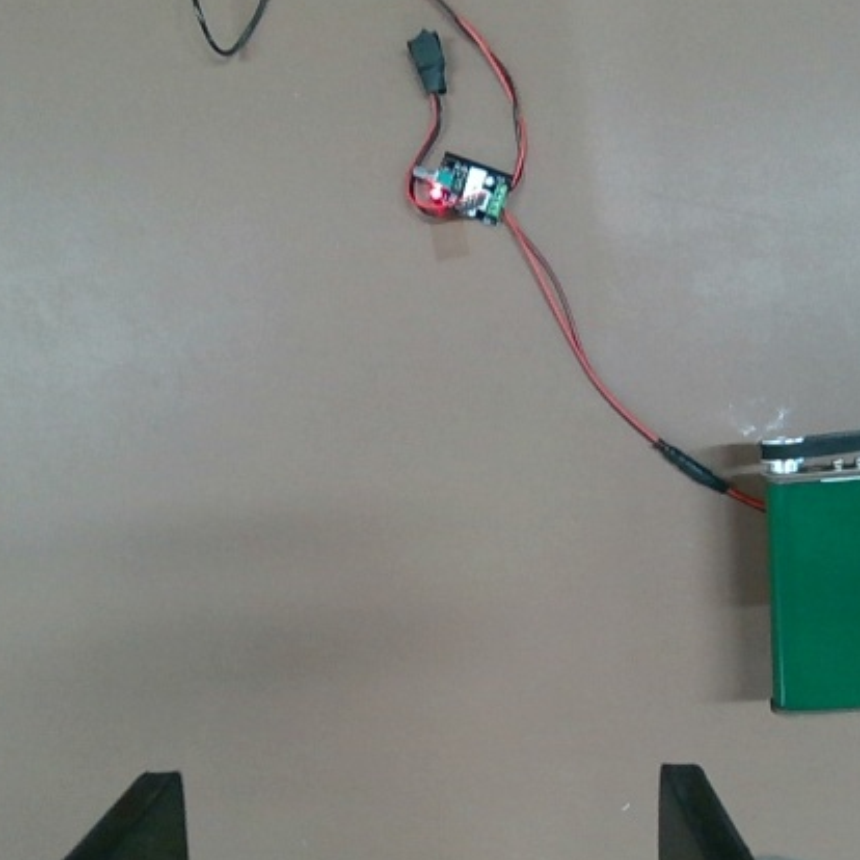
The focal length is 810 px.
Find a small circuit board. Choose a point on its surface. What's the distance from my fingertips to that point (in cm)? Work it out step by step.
Where the fingertips would meet: pixel (427, 787), depth ≈ 16.4 cm
Small circuit board: pixel (468, 187), depth ≈ 53.5 cm
Ahead = object depth − fingertip depth = 53.5 − 16.4 = 37.1 cm
Right of the fingertips ≈ 0.4 cm
Down from the fingertips ≈ -25.8 cm
Total distance = √(ahead² + right² + down²) = √(37.1² + 0.4² + (-25.8)²) = 45.2 cm
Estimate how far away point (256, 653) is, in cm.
60.5
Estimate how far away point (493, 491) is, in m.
0.577
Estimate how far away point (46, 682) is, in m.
0.619
